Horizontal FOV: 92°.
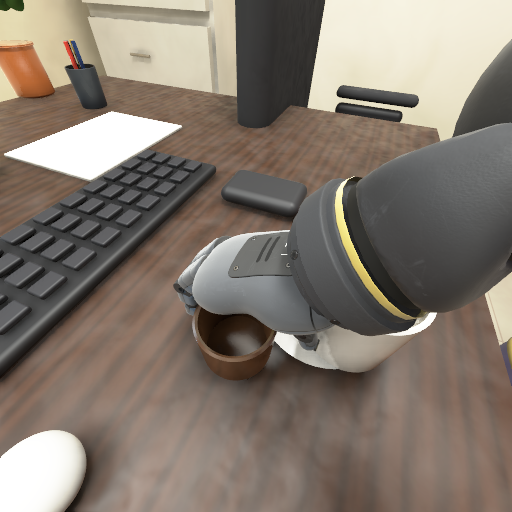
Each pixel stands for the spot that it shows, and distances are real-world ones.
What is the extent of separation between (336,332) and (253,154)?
43.9cm

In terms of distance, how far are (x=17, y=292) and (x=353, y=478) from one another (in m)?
0.348

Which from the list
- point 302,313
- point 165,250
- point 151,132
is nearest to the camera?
point 302,313

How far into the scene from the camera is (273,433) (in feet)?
0.636

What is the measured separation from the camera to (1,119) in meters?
0.608

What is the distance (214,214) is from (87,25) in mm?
2322

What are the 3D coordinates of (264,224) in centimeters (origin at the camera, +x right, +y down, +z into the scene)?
(1.3, -4.7, 36.8)

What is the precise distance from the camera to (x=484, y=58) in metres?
1.218

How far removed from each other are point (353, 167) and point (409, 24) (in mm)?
1358

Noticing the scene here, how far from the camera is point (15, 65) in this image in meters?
0.661

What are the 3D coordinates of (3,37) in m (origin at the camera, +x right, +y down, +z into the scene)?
(-1.394, -1.206, 1.353)

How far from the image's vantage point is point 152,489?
0.170 meters

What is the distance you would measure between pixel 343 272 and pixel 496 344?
0.291 m

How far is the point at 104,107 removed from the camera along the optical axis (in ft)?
2.269

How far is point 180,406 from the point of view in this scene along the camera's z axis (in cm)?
20.4

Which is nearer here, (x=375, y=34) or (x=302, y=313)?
(x=302, y=313)

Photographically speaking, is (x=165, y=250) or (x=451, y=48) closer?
(x=165, y=250)

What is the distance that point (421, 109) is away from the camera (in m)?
1.440

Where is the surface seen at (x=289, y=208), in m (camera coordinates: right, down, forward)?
(0.049, -0.070, 0.360)

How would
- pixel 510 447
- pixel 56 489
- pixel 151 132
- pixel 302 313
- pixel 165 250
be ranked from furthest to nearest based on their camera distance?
pixel 151 132 > pixel 165 250 > pixel 510 447 > pixel 56 489 > pixel 302 313

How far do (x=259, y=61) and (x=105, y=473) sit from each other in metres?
0.680

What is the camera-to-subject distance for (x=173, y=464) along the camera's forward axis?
0.179 metres
